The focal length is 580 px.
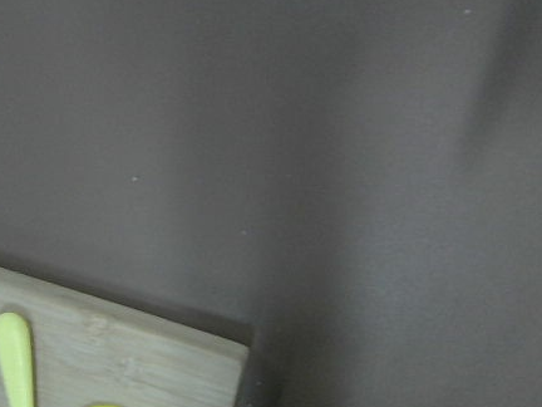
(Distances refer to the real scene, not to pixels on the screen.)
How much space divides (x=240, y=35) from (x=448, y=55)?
3.21 inches

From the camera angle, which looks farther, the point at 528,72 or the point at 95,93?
the point at 95,93

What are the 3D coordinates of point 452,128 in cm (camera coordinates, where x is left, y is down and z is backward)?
(-7.1, -3.0, -23.5)

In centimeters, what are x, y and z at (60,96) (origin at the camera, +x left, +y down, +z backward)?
(9.5, -4.9, -25.7)

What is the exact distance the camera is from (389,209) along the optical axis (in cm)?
24.9

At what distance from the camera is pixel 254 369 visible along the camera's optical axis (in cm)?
28.0

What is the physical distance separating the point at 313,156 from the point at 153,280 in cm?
9.7

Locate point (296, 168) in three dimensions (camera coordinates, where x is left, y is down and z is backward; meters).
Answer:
(-0.011, -0.015, -0.250)

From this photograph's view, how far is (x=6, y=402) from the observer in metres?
0.295

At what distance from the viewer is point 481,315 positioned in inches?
10.15

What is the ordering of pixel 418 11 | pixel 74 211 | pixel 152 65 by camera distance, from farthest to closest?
pixel 74 211
pixel 152 65
pixel 418 11

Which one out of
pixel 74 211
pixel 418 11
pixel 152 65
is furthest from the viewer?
pixel 74 211

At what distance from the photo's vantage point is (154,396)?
279 millimetres

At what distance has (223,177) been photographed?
25.5 cm

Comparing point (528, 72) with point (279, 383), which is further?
point (279, 383)

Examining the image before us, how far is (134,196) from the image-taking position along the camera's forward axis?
0.265 metres

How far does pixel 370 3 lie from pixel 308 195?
8.1 centimetres

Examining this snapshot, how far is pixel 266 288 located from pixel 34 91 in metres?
0.140

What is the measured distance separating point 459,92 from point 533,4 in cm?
3.9

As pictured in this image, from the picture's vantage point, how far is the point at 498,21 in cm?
22.2

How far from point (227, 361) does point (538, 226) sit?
5.74 inches

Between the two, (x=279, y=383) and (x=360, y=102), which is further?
(x=279, y=383)

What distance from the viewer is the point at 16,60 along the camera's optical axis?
25.6 cm
